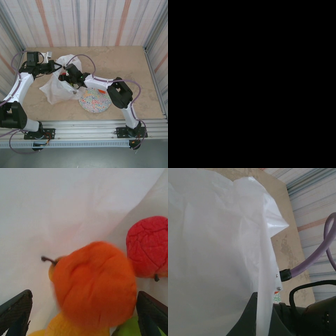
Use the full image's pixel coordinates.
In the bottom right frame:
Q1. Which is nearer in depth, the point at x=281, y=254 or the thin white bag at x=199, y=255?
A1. thin white bag at x=199, y=255

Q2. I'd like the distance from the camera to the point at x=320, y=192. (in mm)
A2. 722

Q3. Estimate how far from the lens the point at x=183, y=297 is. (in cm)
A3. 26.7

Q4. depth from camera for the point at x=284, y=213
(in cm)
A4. 70.2

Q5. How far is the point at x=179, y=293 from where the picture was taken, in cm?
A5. 26.3

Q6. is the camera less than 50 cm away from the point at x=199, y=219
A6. Yes.

